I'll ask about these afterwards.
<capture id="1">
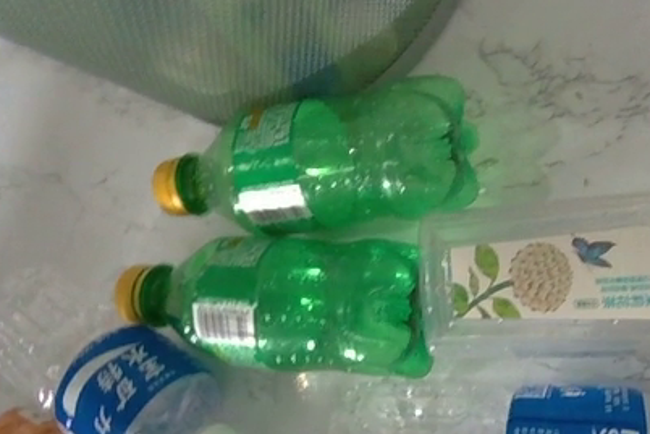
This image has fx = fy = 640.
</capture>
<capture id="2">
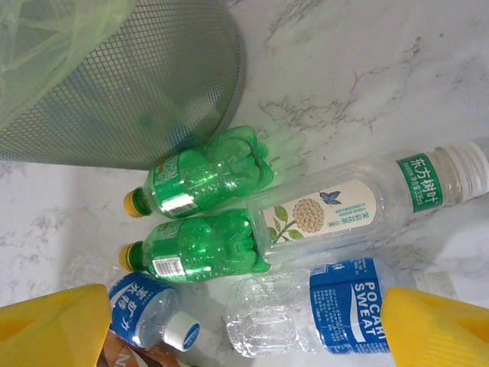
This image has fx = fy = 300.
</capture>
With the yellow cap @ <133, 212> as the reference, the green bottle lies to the right in the picture.
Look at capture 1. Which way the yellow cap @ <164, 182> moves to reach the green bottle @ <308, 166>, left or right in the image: right.
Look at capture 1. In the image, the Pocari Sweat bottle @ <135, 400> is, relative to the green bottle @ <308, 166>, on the left.
